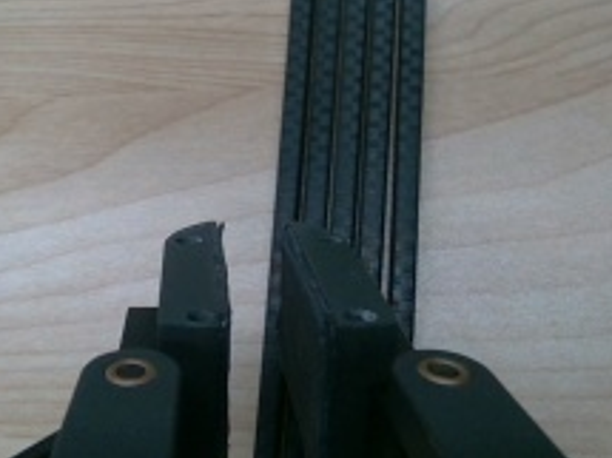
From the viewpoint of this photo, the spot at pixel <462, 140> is 145 millimetres away.
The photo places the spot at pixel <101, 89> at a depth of 157 millimetres.
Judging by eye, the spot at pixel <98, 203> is 145 millimetres from the camera.
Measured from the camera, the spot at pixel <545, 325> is 130 millimetres away.
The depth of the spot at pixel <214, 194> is 144 millimetres.
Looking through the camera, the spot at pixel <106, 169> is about 148 millimetres away.
